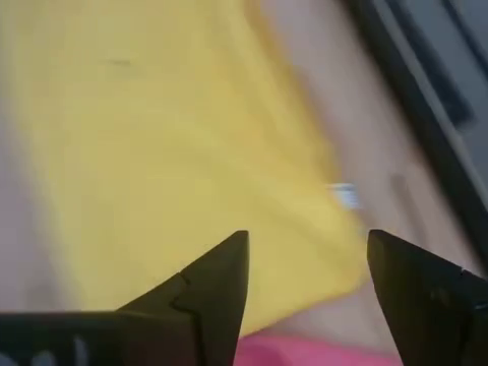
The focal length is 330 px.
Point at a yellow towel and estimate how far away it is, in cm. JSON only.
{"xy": [169, 136], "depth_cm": 23.2}
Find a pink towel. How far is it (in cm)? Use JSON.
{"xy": [263, 350], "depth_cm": 21.0}
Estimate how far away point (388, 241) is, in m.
0.093
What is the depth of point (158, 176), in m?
0.224
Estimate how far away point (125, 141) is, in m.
0.223
